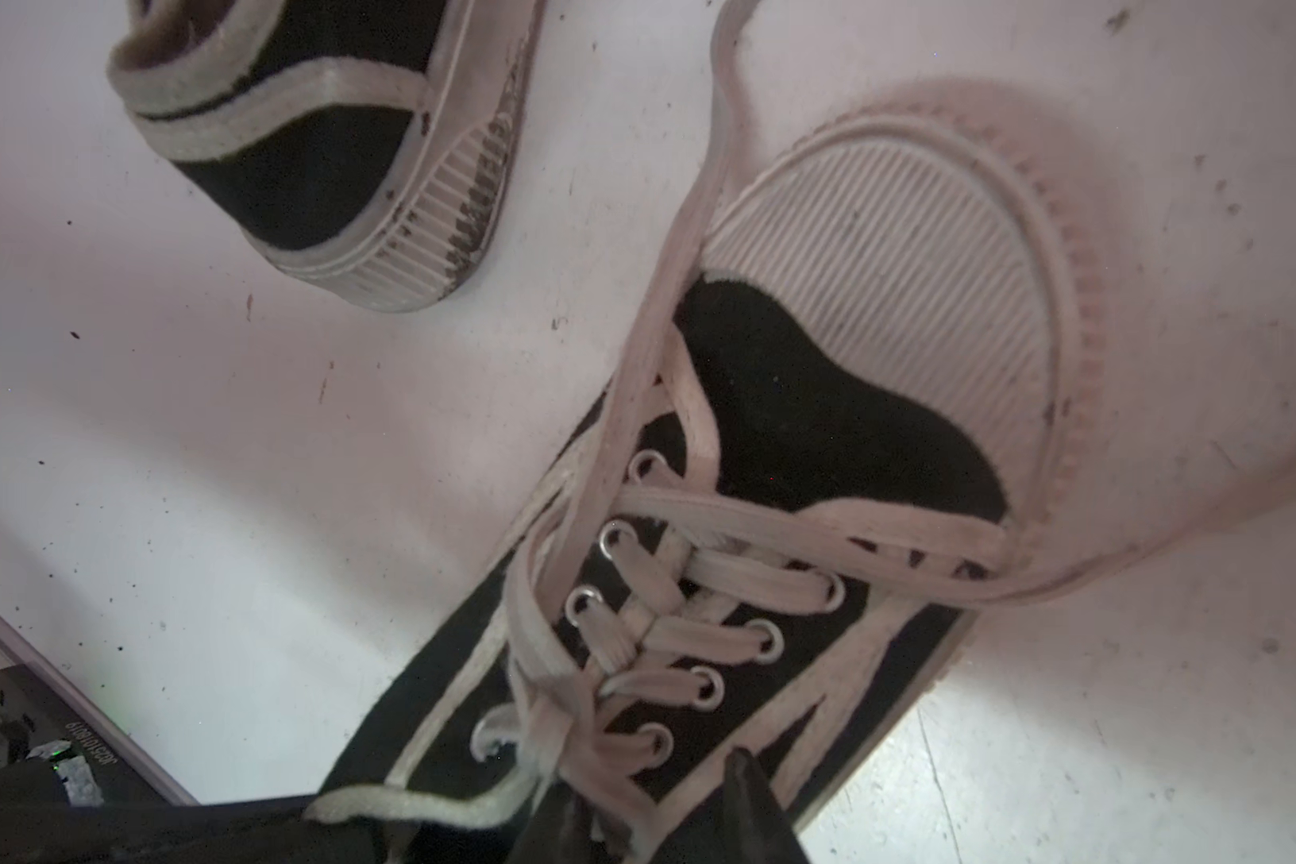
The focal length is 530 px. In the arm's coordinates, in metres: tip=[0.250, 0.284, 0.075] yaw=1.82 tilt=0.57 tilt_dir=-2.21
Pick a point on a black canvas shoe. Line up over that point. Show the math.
Black canvas shoe: pixel (335, 113)
Spot straight below the gripper: (696, 736)
Error right in the picture ≈ -0.087 m
Error up in the picture ≈ 0.131 m
Picture right, in the arm's axes = (cos(yaw), sin(yaw)) = (cos(1.82), sin(1.82)) = (-0.247, 0.969)
Picture up, in the arm's axes = (-sin(yaw), cos(yaw)) = (-0.969, -0.247)
Move = error right × picture right + error up × picture up = -0.087 × (-0.247, 0.969) + 0.131 × (-0.969, -0.247) = (-0.105, -0.117) m
New position = tip + move = (0.250, 0.284) + (-0.105, -0.117) = (0.145, 0.167) m
Distance to move = √((-0.105)² + (-0.117)²) = 0.157 m
Lined up before moving (within 0.02 m)? 0.157 ≥ 0.02, so no
